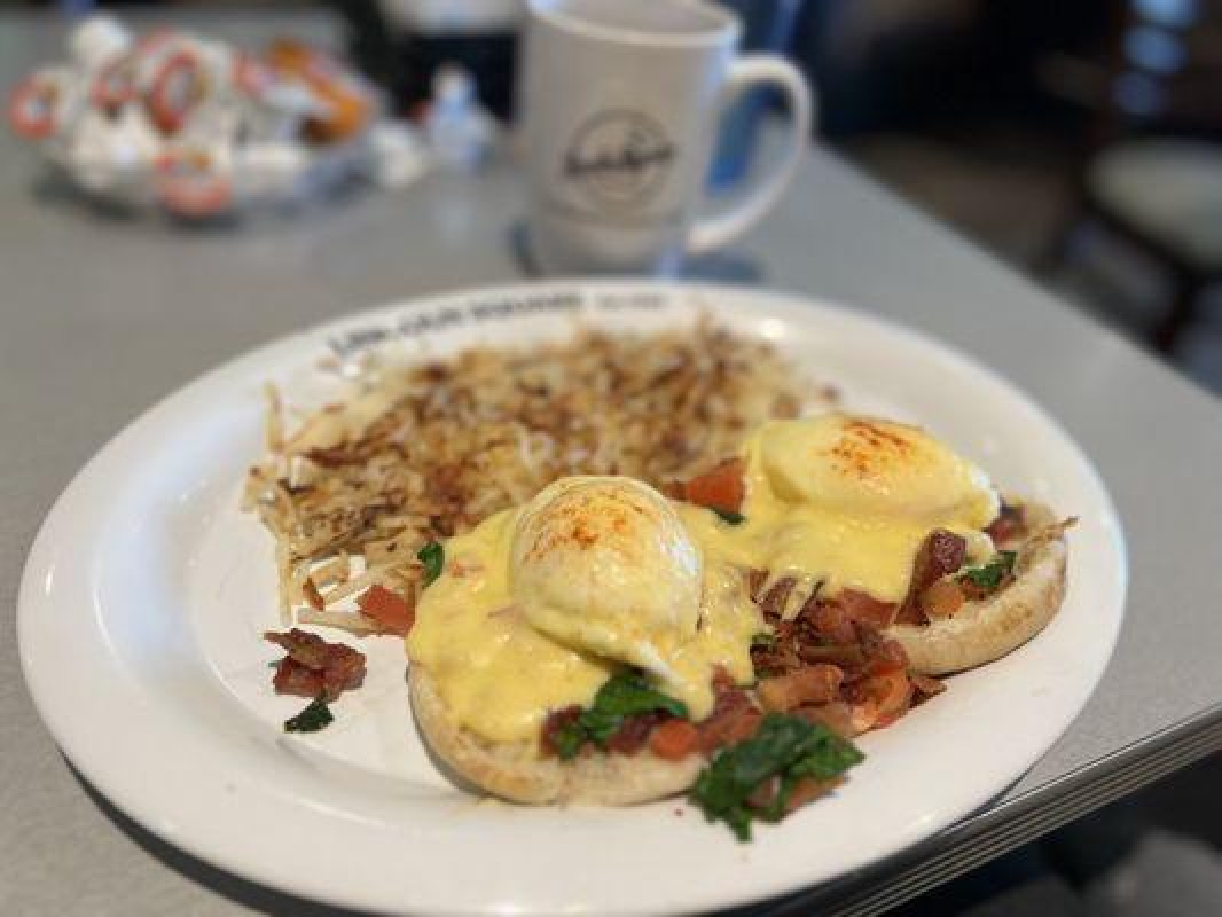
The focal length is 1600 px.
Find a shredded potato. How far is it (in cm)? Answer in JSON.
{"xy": [496, 445], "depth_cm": 51.4}
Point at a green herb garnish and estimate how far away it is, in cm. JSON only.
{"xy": [764, 764], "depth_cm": 39.2}
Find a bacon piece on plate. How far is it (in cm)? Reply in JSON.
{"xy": [315, 665], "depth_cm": 42.9}
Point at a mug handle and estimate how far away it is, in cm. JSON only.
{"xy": [792, 157], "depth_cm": 63.3}
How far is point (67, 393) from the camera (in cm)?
53.9
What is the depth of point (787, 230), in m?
0.72
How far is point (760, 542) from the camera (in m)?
0.46
